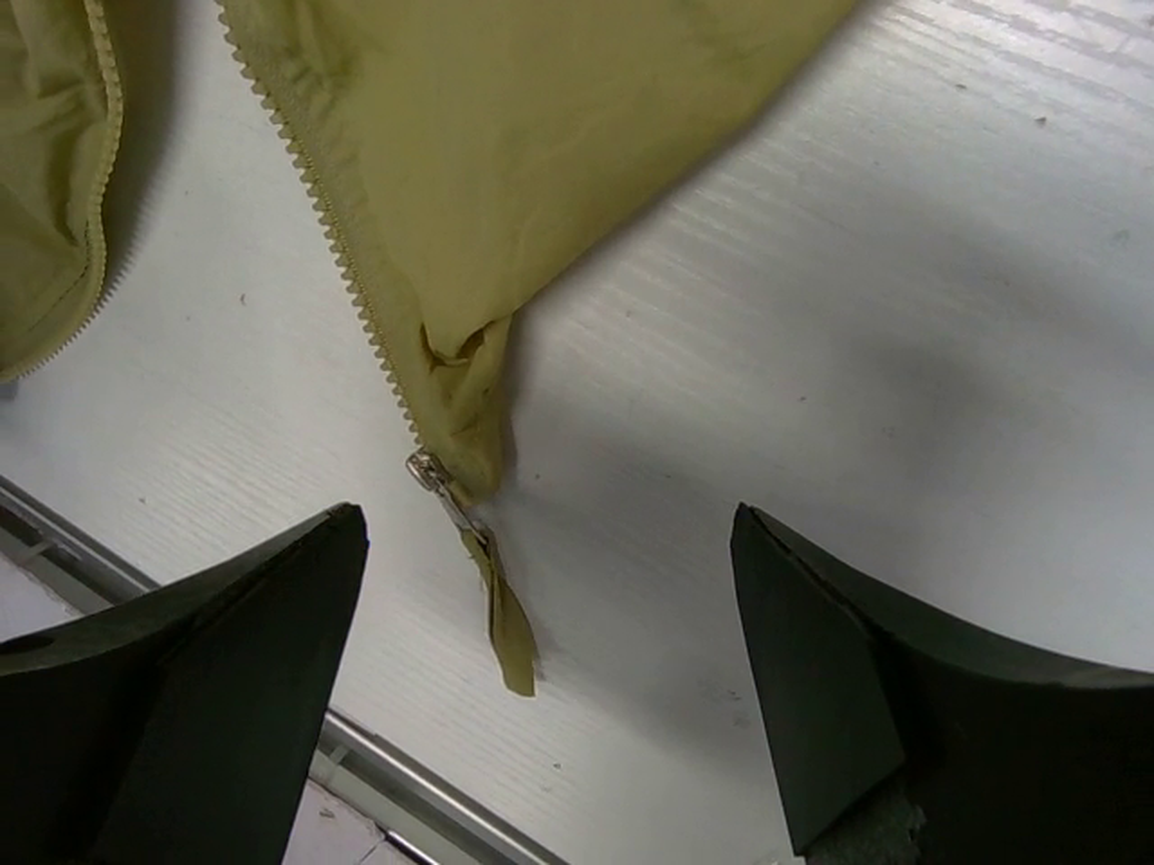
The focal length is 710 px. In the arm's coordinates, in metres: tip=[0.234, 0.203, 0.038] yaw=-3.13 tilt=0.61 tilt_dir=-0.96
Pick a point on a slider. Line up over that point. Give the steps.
Slider: pixel (435, 476)
Where the gripper would land: (594, 470)
Gap right in the image: about -0.042 m
Gap up in the image: about -0.007 m
Image right, in the arm's axes = (cos(yaw), sin(yaw)) = (cos(-3.13), sin(-3.13)) = (-1.000, -0.012)
Image up, in the arm's axes = (-sin(yaw), cos(yaw)) = (0.012, -1.000)
Move = gap right * image right + gap up * image up = -0.042 * (-1.000, -0.012) + (-0.007) * (0.012, -1.000) = (0.042, 0.008) m
New position = tip + move = (0.234, 0.203) + (0.042, 0.008) = (0.276, 0.211) m
Distance to move = sqrt(0.042^2 + 0.008^2) = 0.043 m
Lined up before moving (within 0.02 m)? 0.043 >= 0.02, so no
